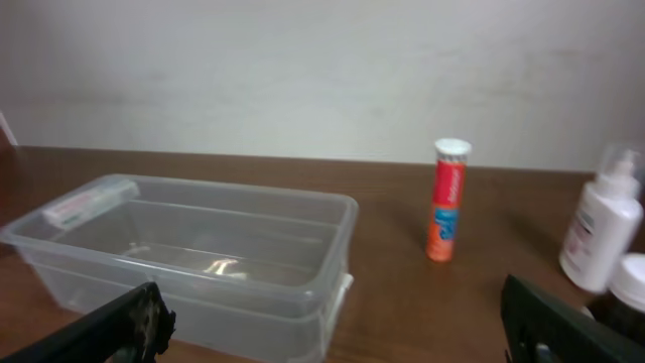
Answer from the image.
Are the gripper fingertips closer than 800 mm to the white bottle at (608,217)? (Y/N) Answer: Y.
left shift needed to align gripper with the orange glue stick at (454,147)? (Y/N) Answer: N.
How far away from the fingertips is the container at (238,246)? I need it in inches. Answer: 12.1 in.
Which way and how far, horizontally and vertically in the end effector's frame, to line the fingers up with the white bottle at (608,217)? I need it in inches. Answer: Right: 9.9 in, down: 3.0 in.
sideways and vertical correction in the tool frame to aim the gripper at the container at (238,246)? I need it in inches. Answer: Left: 3.8 in, down: 6.2 in.
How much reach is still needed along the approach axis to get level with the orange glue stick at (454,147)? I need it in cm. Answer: 22.8 cm.
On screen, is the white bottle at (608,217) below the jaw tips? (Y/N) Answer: N.
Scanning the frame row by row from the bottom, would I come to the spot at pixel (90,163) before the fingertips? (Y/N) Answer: N.
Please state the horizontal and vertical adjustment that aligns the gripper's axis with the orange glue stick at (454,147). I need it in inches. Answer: Right: 5.0 in, down: 1.2 in.
